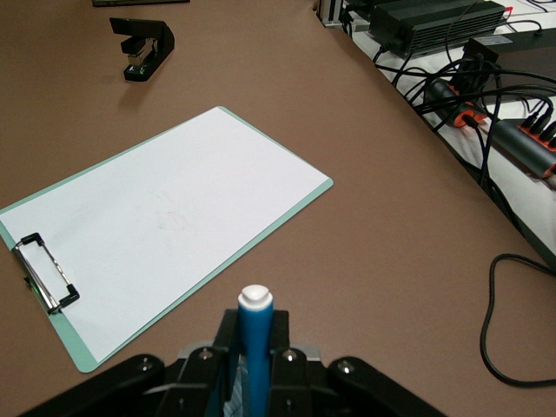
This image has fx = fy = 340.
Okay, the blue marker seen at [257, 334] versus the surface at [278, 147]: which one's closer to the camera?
the blue marker seen at [257, 334]
